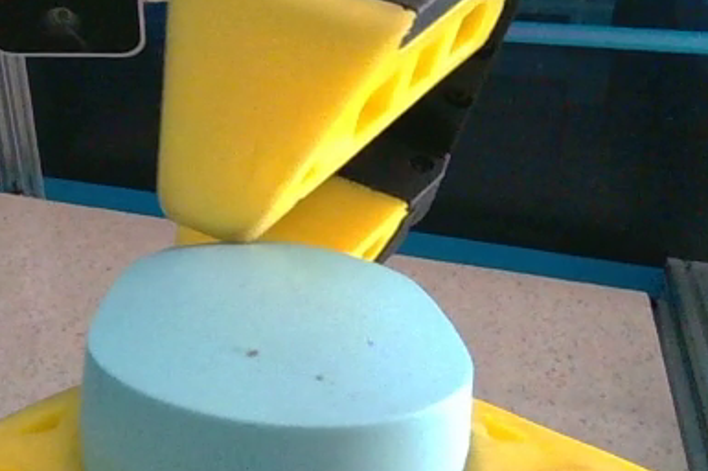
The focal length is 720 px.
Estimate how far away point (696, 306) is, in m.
0.591
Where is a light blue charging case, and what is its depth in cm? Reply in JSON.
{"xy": [280, 403], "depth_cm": 5.9}
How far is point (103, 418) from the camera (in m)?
0.063
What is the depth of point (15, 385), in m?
0.528
